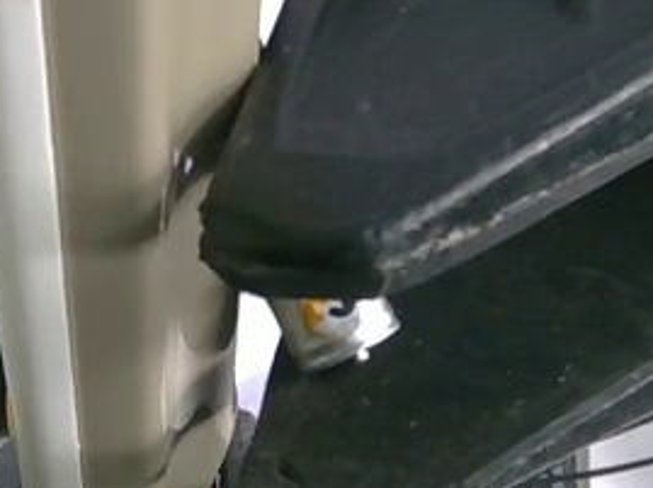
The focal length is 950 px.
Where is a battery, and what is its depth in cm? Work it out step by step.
Position in the image: (328, 333)
Edges: (282, 335), (394, 335)
Apparent size = 394 - 282 = 112 px
Real size: about 1.1 cm
Distance from the camera = focal length * real size / apparent size = 950 * 1.1 / 112 = 9.3 cm
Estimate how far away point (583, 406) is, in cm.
8.4
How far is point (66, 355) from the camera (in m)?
0.08
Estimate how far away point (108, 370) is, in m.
0.09
